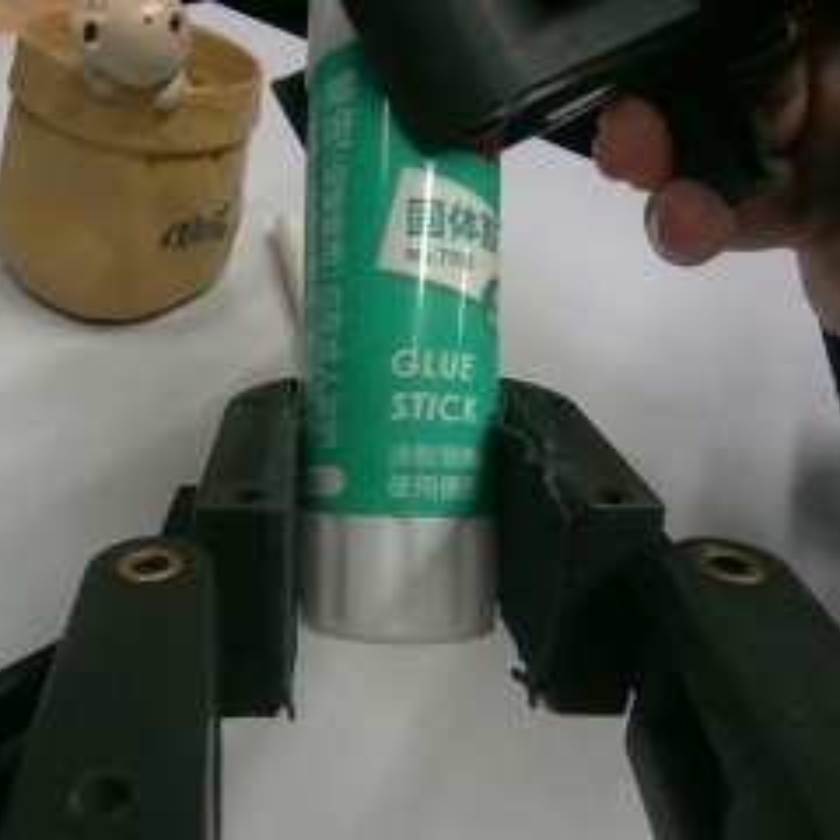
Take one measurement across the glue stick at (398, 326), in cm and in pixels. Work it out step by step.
True size ≈ 5.6 cm
Edges: (396, 639), (400, 131)
Size in the image = √((400 − 396)² + (639 − 131)²) = 508 px
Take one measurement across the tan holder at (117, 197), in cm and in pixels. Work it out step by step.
True size ≈ 7.1 cm
Edges: (6, 152), (238, 187)
Size in the image = √((238 − 6)² + (187 − 152)²) = 235 px
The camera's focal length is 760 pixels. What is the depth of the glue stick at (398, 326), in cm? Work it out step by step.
Distance from the camera = focal length × true size / size in the image = 760 × 5.6 / 508 = 8.4 cm
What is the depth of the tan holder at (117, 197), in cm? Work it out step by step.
Distance from the camera = focal length × true size / size in the image = 760 × 7.1 / 235 = 23.0 cm
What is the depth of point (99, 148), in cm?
21.4
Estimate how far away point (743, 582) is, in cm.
6.5
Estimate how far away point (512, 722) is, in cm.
17.6
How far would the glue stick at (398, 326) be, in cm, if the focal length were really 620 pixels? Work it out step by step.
Distance from the camera = focal length × true size / size in the image = 620 × 5.6 / 508 = 6.8 cm
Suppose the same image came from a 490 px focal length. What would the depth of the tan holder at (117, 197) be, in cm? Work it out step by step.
Distance from the camera = focal length × true size / size in the image = 490 × 7.1 / 235 = 14.8 cm
